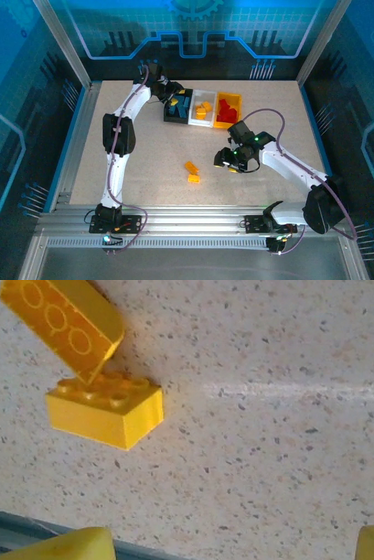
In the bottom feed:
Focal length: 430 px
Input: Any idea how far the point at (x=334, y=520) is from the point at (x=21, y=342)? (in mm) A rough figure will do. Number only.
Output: 198
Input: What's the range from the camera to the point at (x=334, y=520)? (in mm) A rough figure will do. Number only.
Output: 205
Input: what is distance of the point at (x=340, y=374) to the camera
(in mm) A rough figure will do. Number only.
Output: 170
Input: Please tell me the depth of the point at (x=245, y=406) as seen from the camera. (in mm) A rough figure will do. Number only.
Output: 200
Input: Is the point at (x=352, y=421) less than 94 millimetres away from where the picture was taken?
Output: no
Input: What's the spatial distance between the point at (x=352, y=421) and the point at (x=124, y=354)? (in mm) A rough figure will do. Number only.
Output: 116
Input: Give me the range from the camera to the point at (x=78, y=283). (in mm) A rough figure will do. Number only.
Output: 202
